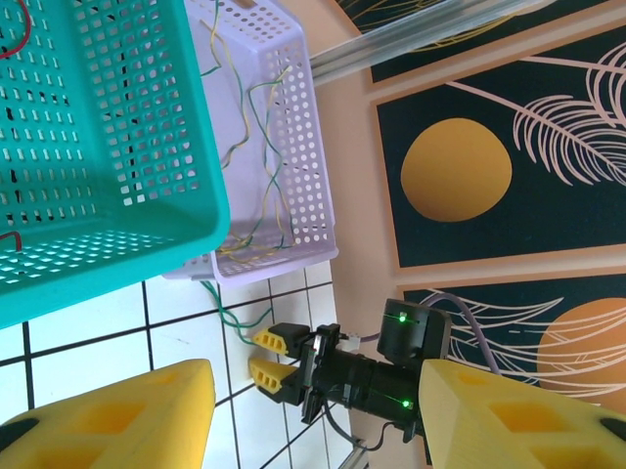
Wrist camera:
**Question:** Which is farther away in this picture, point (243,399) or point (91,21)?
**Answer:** point (243,399)

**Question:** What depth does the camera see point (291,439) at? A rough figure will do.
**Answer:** 53 centimetres

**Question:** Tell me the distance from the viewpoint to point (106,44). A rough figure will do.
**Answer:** 32 centimetres

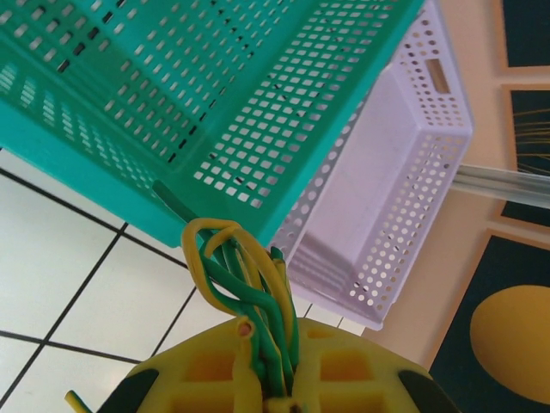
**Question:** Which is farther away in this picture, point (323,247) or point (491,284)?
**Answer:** point (491,284)

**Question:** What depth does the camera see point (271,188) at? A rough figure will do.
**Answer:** 25 centimetres

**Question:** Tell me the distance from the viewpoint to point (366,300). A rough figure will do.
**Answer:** 50 centimetres

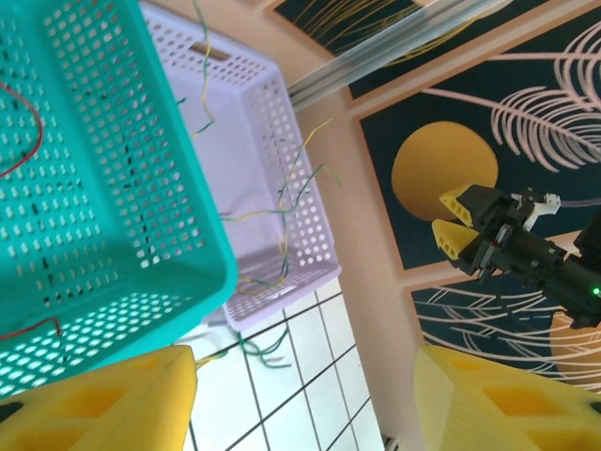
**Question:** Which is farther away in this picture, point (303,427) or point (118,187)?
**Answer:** point (303,427)

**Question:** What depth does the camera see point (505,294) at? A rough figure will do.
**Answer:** 62 centimetres

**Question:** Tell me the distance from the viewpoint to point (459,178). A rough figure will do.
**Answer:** 65 centimetres

